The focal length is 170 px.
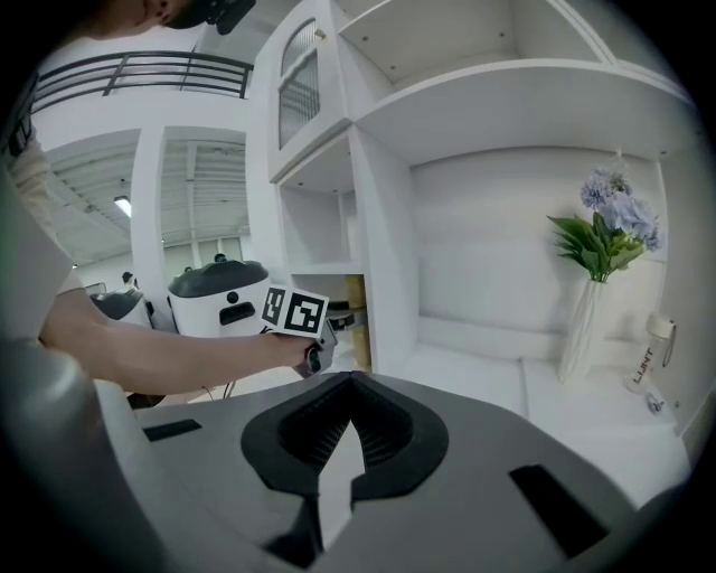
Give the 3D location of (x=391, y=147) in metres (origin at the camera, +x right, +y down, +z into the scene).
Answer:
(0.074, -0.295, 0.293)

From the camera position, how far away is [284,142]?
324 millimetres

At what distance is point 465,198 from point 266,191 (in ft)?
3.738

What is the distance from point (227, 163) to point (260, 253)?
170.2 centimetres

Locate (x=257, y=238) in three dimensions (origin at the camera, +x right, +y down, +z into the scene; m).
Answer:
(-0.780, -0.382, 1.211)

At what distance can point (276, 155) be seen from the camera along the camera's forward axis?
344mm

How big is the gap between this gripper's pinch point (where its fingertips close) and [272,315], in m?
0.163

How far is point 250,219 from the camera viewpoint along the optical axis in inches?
50.28

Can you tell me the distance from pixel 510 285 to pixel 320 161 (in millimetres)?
507

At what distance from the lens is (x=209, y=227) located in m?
3.537

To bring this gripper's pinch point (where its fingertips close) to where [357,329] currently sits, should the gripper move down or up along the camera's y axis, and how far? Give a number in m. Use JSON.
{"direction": "down", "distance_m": 0.039}

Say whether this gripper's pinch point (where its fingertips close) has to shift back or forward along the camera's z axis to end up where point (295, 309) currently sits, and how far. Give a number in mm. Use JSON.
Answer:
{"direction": "forward", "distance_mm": 117}

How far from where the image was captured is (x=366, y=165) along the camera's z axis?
0.794ft

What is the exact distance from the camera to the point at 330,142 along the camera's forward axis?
25.4cm

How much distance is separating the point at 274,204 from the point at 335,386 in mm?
1108

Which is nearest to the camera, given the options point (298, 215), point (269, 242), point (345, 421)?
point (345, 421)

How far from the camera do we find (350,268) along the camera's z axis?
0.997 ft

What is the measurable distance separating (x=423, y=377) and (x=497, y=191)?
45.4 cm

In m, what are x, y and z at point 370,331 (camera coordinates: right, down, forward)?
(0.027, 0.082, 0.299)

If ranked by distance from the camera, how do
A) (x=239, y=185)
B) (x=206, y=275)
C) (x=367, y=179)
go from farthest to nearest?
(x=239, y=185), (x=206, y=275), (x=367, y=179)

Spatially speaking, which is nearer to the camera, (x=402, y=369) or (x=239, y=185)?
(x=402, y=369)

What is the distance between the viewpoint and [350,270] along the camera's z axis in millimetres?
304

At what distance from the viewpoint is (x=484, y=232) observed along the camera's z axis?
325mm

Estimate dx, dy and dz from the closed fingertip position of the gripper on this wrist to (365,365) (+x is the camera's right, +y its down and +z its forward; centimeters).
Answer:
(2.9, 13.3, 27.1)

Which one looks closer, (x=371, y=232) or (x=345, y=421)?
(x=345, y=421)

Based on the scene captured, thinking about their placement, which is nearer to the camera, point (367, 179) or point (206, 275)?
point (367, 179)

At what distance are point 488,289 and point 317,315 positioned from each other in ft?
1.286
